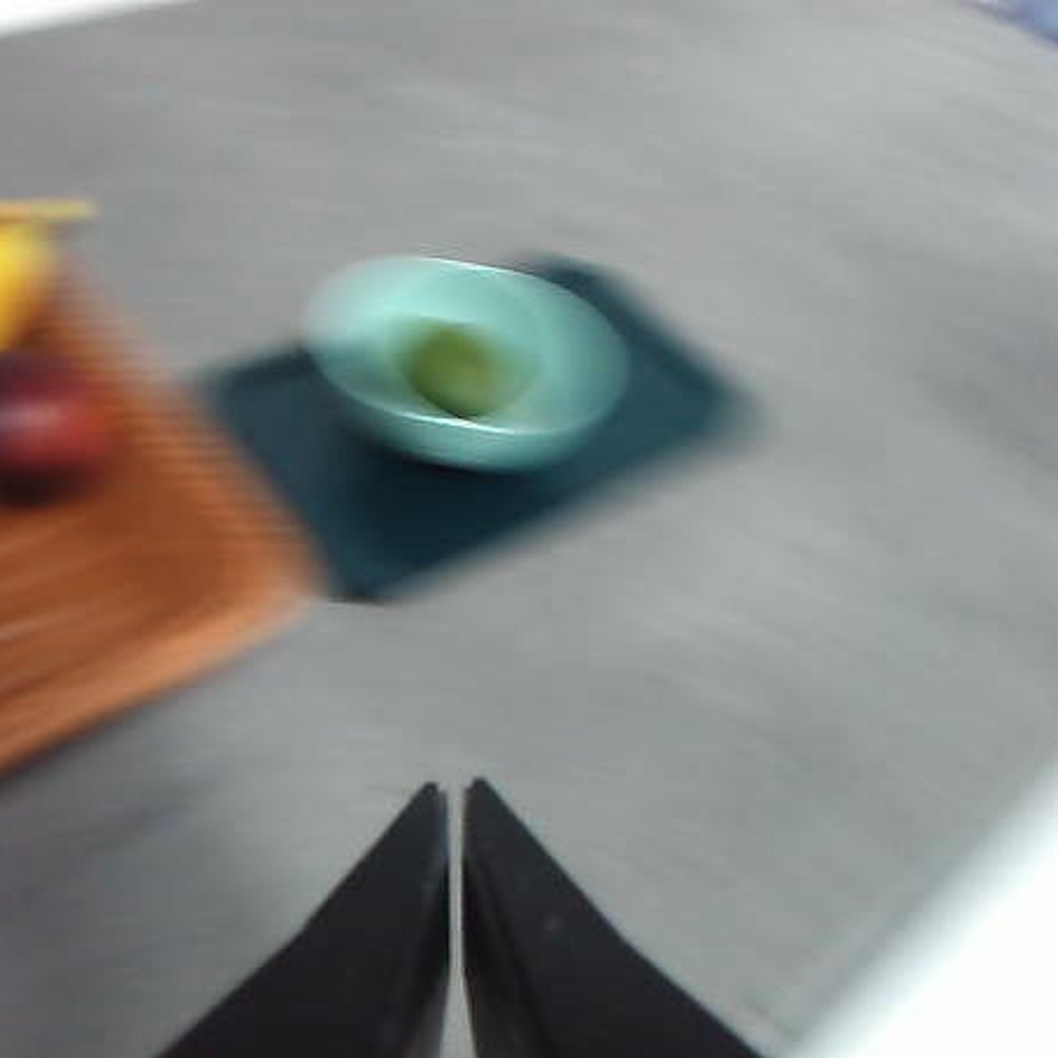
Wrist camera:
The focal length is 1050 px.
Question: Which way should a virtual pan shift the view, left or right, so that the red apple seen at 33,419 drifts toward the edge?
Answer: right

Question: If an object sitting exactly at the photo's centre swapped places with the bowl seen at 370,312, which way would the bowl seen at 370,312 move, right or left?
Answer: right

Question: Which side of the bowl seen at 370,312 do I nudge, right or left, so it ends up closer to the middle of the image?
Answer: left

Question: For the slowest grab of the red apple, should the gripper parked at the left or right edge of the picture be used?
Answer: right

